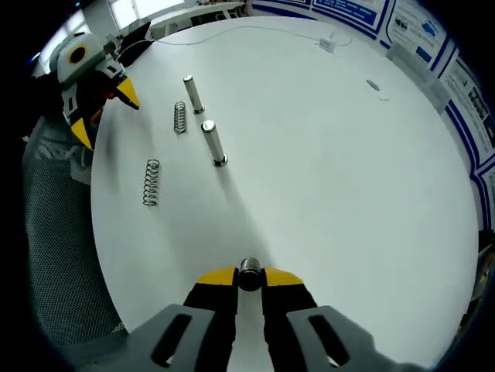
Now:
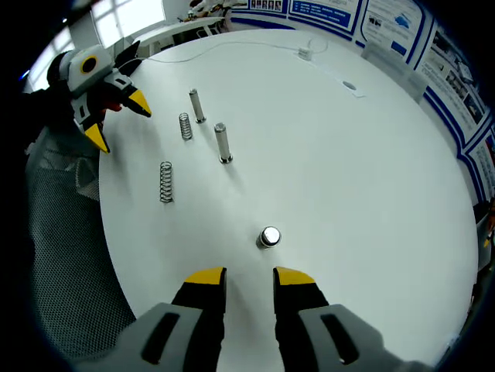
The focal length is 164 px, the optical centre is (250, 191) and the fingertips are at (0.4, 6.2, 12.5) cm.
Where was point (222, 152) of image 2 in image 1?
[214, 153]
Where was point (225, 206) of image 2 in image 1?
[214, 212]
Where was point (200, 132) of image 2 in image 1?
[196, 124]
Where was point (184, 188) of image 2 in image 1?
[171, 190]
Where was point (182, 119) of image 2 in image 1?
[178, 109]
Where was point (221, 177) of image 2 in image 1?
[213, 181]
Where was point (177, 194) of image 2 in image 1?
[163, 197]
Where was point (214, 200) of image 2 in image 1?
[202, 205]
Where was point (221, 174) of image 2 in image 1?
[213, 178]
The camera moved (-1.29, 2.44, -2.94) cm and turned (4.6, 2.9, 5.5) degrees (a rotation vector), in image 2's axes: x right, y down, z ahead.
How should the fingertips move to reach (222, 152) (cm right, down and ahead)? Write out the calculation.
Same point in image 1: (214, 153)
Lens distortion: small
With the camera's turn undone = (214, 153) rotated by (-4.6, -2.9, -5.5) degrees = (203, 170)
Parallax in x = 203 - 222 = -19 px
Pixels from centre = 203 - 250 = -47 px
Depth = (focal length * move right - pixels from centre * move ahead) / parallax = (164 * (-1.29) - (-47) * (-2.94)) / (-19) = (-211.56 - 138.18) / (-19) = -349.74 / (-19) = 18.4 cm
Right of the camera: about -3.2 cm
Down from the camera: about -4.6 cm
Offset = (right, down, depth) - fingertips = (-3.2, -4.6, 18.4) - (0.4, 6.2, 12.5) = (-3.6, -10.8, 5.9) cm
Between the fingers? no
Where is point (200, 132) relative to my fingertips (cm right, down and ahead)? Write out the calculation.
Same point in image 1: (196, 124)
Lens distortion: too large to triangulate
Estimated depth: about 22.2 cm
Right of the camera: about -7.3 cm
Down from the camera: about -8.8 cm
Offset = (right, down, depth) - fingertips = (-7.3, -8.8, 22.2) - (0.4, 6.2, 12.5) = (-7.7, -15.0, 9.7) cm
Between the fingers? no
